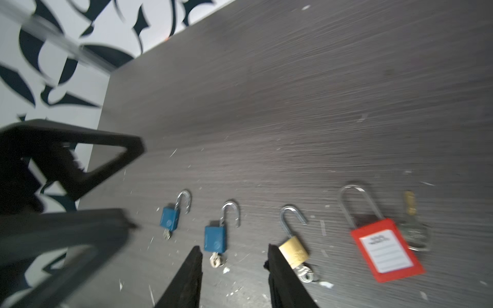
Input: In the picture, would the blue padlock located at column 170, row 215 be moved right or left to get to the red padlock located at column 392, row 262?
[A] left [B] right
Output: [B] right
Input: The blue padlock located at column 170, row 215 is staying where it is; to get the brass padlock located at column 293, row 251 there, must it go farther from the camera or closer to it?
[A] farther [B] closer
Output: [A] farther
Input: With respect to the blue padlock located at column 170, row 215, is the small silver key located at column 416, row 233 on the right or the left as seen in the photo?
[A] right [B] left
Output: [A] right
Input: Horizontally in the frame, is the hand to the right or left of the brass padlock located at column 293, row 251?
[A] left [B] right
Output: [A] left
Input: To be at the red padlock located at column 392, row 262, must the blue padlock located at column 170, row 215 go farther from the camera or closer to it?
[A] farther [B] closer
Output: [B] closer
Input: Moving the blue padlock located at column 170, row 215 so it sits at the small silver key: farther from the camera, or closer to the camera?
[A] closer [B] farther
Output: [A] closer
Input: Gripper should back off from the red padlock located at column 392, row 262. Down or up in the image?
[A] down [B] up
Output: [B] up
